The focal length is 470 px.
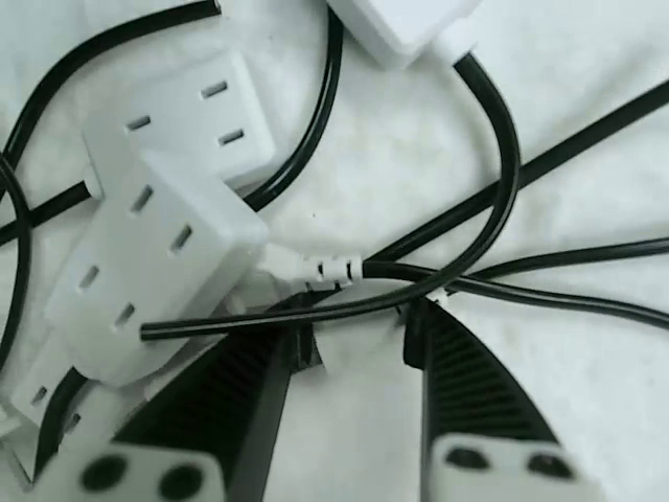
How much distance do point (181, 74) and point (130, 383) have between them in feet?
0.27

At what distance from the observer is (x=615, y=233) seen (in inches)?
4.49

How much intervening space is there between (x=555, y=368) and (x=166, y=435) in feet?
0.31

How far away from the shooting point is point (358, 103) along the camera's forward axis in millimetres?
120

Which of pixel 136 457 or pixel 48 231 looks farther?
pixel 48 231

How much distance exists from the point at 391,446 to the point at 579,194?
82 millimetres

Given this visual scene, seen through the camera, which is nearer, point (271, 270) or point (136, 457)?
point (136, 457)

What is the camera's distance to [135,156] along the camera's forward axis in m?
0.12

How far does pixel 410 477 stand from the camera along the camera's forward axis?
0.13 metres

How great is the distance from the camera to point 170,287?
0.352 ft

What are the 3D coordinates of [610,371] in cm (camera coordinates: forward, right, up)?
(11.9, 7.0, -3.2)

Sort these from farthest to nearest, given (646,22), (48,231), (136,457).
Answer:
(48,231)
(646,22)
(136,457)

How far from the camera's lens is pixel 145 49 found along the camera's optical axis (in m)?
0.13

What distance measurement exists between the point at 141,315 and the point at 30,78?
0.08 m

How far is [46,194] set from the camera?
138 mm

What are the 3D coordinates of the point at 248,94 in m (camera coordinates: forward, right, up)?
(0.116, -0.020, 0.037)

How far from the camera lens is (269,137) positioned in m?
0.12

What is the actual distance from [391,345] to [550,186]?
0.185 feet

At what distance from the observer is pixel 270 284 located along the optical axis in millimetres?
124

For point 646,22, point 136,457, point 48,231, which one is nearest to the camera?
point 136,457

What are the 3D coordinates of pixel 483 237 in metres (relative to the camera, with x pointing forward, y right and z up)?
(0.112, 0.036, 0.002)
